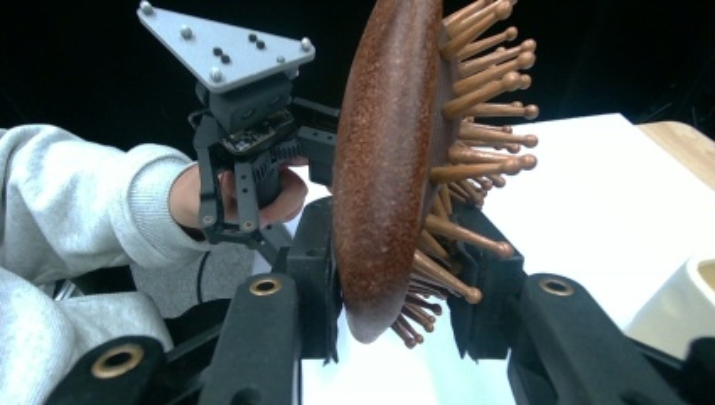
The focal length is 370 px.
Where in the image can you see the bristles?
[473,127]

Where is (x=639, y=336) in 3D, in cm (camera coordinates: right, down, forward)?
(18.8, 8.9, 24.2)

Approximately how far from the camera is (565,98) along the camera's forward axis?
3.710ft

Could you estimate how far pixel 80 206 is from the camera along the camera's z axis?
31.4cm

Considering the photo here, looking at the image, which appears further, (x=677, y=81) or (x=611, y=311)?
(x=677, y=81)

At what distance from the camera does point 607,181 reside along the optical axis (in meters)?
0.42

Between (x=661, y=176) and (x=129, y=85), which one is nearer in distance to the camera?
(x=661, y=176)

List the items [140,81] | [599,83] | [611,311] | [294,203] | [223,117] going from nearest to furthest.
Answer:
[223,117] → [294,203] → [611,311] → [140,81] → [599,83]

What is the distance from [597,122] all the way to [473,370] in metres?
0.41

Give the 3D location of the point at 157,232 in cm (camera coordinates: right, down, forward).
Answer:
(-15.9, 2.4, 29.2)

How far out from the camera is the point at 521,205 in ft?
1.31

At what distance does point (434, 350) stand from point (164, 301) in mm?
1084

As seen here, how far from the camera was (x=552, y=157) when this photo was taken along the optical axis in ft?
1.48

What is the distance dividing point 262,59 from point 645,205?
412 mm

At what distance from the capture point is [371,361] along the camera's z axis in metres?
0.29

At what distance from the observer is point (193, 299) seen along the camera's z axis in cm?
113.3

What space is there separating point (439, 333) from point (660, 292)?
15.1 cm

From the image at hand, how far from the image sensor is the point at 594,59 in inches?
41.04
